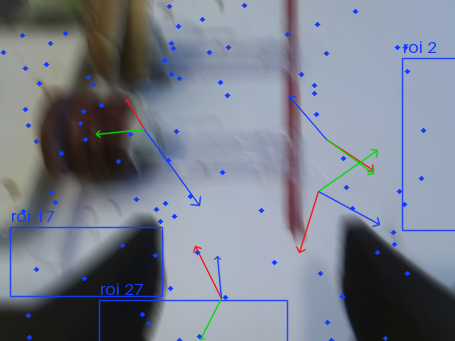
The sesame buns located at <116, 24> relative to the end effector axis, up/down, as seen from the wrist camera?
Up by 4.2 cm.

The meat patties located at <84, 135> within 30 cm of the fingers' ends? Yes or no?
Yes.

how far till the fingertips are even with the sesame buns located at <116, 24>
21.3 cm.

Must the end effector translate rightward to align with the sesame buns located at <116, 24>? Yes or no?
No.

